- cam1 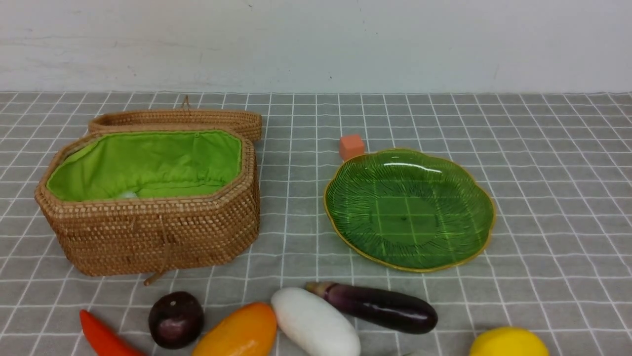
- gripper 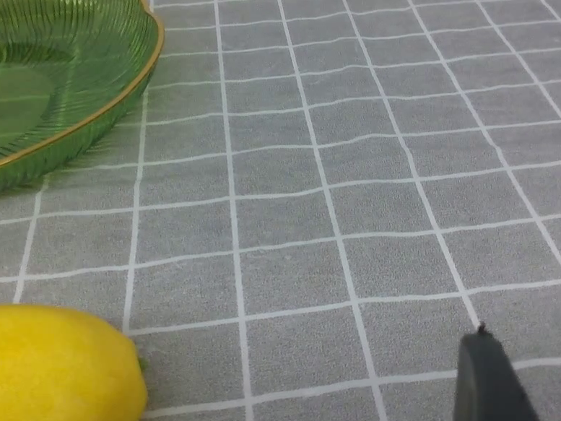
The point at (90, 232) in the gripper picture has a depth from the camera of 31.8 cm.
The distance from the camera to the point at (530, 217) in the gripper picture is 30.7 cm.
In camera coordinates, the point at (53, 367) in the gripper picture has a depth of 19.4 cm.
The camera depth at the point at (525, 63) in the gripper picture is 41.1 cm.
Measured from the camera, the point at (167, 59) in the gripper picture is 44.2 cm away.
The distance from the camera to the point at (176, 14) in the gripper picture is 49.1 cm.
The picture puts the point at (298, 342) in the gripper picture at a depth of 26.2 cm.
